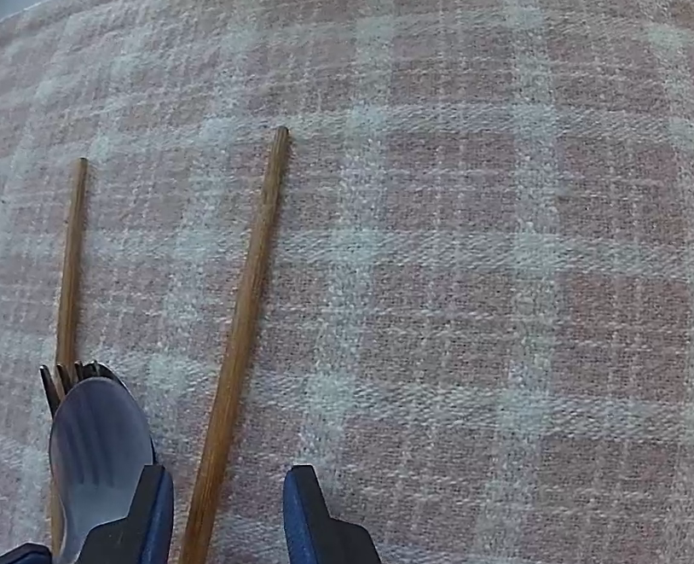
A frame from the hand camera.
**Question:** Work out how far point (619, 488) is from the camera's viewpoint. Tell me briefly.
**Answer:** Point (619, 488) is at a depth of 10.6 centimetres.

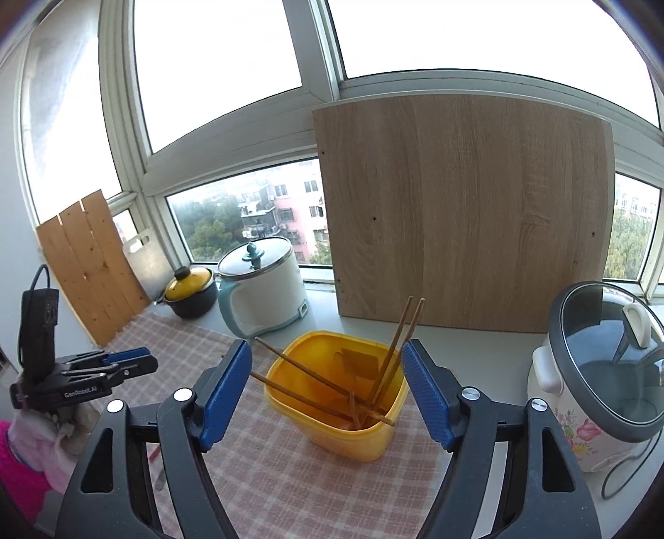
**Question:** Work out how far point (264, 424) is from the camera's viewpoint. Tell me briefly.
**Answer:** Point (264, 424) is at a depth of 34.5 centimetres.

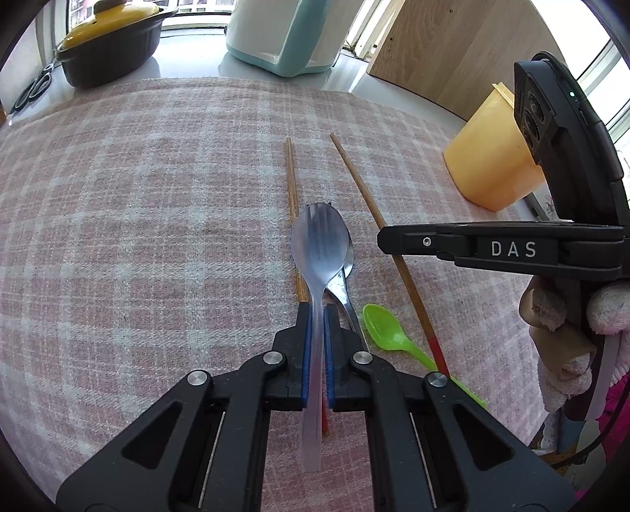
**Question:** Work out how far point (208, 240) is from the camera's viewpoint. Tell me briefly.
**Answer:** Point (208, 240) is at a depth of 14.1 centimetres.

